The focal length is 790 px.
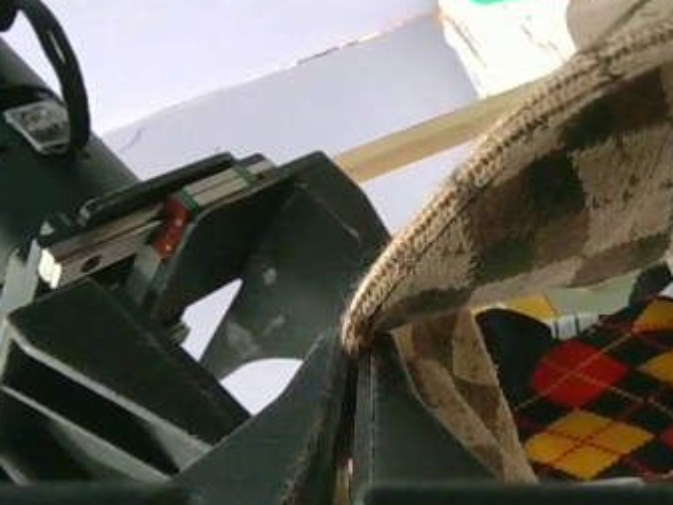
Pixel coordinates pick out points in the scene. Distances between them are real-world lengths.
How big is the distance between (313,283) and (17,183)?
0.087 meters

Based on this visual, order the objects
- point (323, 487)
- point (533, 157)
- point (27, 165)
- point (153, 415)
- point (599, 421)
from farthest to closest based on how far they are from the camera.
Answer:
point (599, 421) → point (27, 165) → point (153, 415) → point (533, 157) → point (323, 487)

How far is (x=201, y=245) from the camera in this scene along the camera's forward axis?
0.718 feet

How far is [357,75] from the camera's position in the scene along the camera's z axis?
97.5 cm

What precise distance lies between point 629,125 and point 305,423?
7.8cm

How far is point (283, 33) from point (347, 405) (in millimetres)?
888

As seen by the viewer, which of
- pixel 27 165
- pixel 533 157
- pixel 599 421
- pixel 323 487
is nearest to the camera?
pixel 323 487

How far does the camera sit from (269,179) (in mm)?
227

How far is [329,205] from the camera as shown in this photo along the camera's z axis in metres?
0.229

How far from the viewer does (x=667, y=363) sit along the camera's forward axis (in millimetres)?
375

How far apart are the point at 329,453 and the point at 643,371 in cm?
32.3

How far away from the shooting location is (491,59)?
809 mm

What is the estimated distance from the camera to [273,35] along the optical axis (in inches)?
37.22

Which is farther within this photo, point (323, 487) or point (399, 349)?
point (399, 349)

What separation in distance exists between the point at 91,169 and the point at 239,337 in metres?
0.074

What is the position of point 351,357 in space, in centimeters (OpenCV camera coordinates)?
(0.3, 1.7, 12.8)

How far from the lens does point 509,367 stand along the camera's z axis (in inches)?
13.93

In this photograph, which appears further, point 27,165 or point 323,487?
point 27,165

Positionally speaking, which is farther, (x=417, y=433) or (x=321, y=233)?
(x=321, y=233)

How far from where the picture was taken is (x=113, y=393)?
0.164 metres

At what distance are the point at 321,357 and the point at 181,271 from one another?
0.101m

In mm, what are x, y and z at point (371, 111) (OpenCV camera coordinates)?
(43, -170, 949)

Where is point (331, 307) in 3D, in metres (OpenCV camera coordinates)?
(-0.001, 0.016, 0.235)
